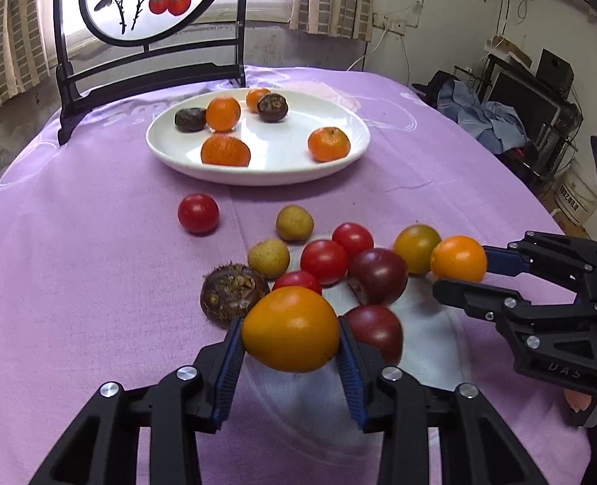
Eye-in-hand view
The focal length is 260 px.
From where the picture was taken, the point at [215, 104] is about 26.9 cm away.
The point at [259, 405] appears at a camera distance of 12.0 cm.
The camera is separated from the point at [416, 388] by 6.5 cm.
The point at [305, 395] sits 12.7 cm from the camera.
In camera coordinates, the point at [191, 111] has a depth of 28.4 cm.
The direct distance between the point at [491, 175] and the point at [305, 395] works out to 42.9 cm.
